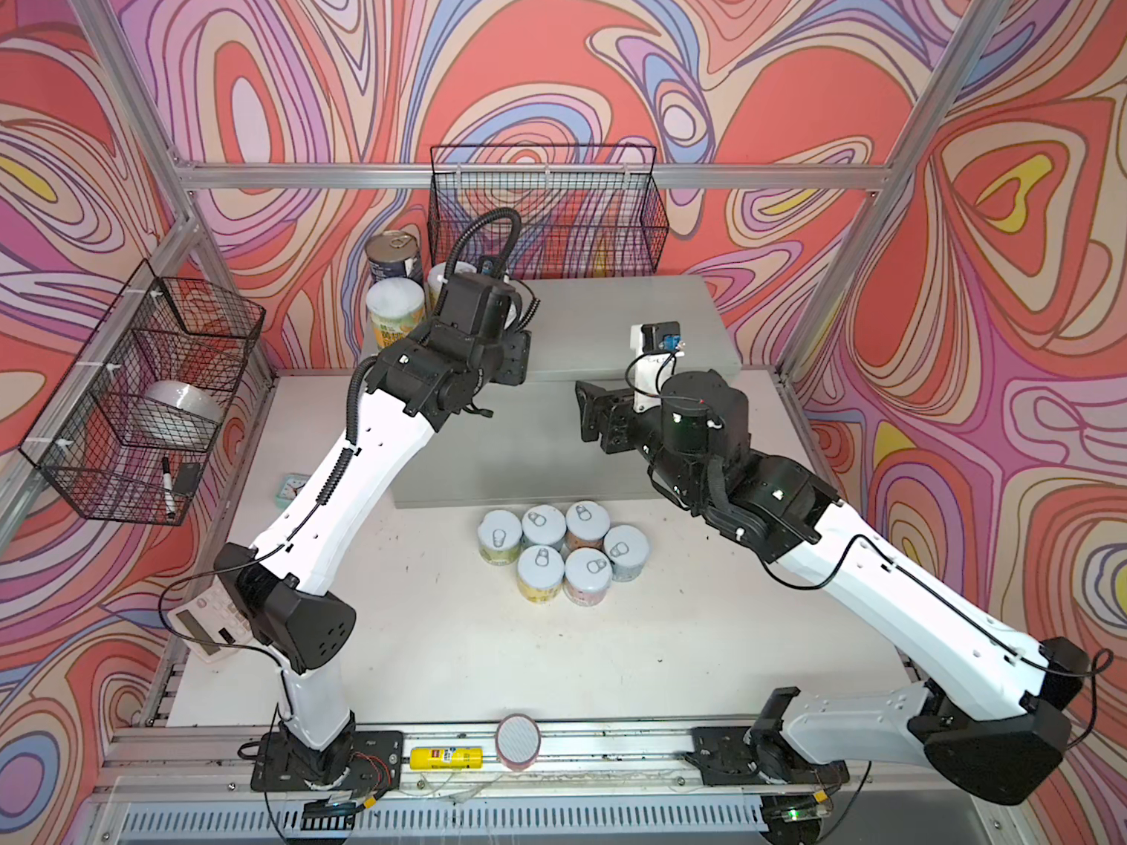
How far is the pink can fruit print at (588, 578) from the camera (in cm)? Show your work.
Real size ≈ 9.1 cm
Edge pixels: (588, 548), (588, 607)
Size in the image = 607 − 548 = 59 px
Focal length ≈ 540 px
Distance from the camera = focal length × real size / size in the image = 540 × 9.1 / 59 = 83.3 cm
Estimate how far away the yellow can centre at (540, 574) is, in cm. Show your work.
Real size ≈ 9.7 cm
Edge pixels: (540, 544), (540, 605)
Size in the image = 605 − 544 = 61 px
Distance from the camera = focal length × real size / size in the image = 540 × 9.7 / 61 = 85.9 cm
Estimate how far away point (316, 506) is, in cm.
45.7
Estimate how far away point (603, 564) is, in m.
0.87
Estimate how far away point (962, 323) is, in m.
0.80
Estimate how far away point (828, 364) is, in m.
1.14
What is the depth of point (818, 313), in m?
1.15
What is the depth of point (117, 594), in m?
0.79
